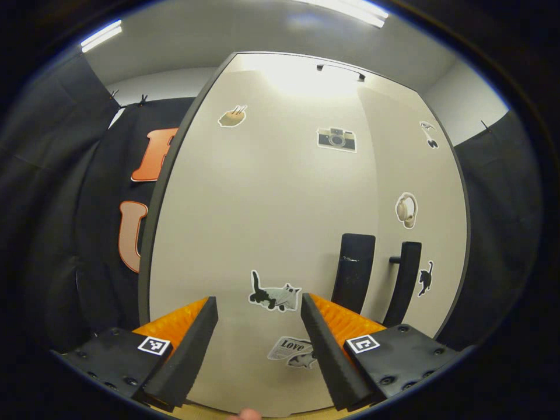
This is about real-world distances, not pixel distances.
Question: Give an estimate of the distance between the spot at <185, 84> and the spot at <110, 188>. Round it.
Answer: 78 cm

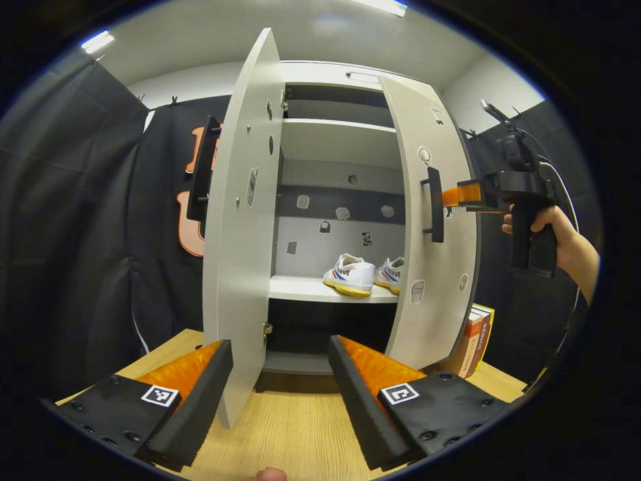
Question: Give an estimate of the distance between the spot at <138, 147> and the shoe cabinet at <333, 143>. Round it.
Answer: 95 cm

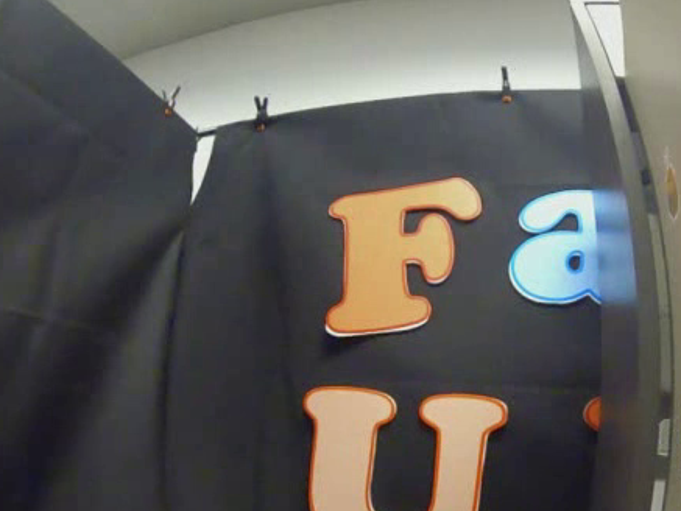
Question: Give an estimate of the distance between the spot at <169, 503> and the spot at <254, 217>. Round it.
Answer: 64 cm

